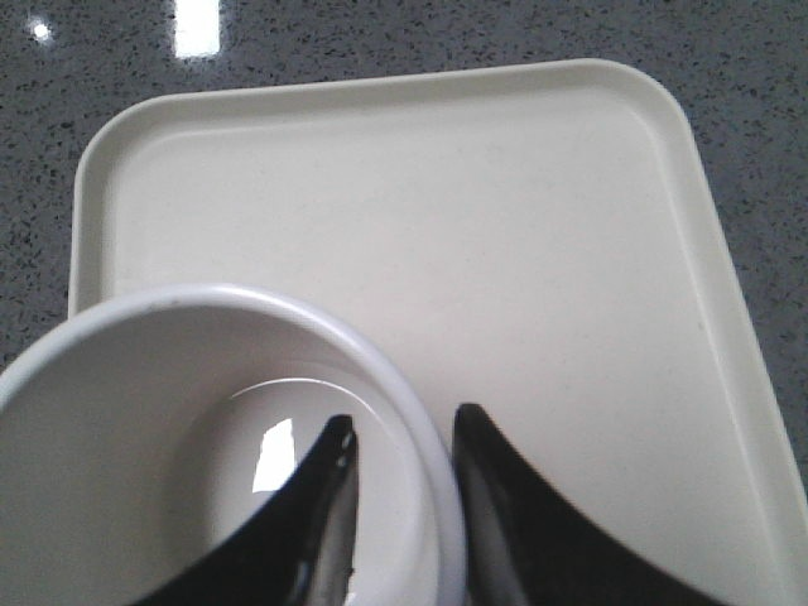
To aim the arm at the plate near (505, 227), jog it 3.5 centimetres right and 1.2 centimetres up.
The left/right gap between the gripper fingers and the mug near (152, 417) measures 6.5 centimetres left.
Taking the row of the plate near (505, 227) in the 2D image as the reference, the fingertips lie below it.
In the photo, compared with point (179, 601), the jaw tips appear higher.
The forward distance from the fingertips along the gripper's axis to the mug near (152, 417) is 3.6 centimetres.
